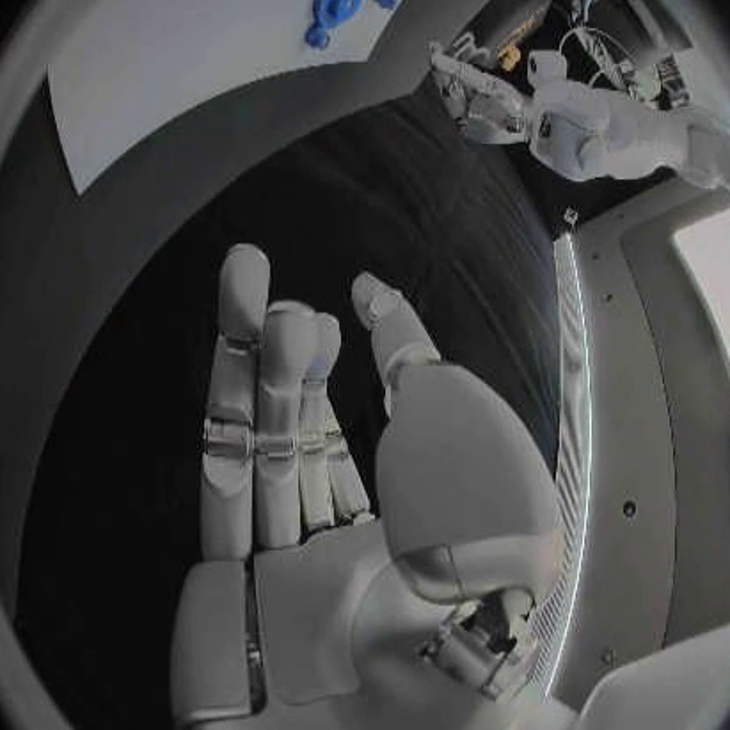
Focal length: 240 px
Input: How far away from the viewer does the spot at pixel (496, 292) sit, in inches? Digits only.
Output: 46.6
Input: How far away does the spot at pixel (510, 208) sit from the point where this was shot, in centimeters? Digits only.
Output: 166.6
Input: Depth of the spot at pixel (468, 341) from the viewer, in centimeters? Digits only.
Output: 94.8
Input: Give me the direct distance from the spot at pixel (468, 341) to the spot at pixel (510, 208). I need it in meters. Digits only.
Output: 1.470
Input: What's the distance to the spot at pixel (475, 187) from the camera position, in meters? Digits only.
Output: 1.339
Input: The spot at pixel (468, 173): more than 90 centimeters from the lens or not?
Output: yes
